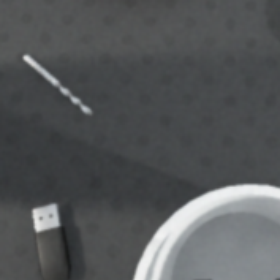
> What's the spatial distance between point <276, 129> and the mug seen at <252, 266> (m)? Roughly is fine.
0.08 m
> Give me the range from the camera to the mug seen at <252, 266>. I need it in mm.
247 mm
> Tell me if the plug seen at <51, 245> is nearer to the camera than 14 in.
yes
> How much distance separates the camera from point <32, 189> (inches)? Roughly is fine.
11 in
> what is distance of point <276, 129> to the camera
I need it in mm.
263 mm
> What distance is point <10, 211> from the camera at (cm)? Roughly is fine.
28 cm
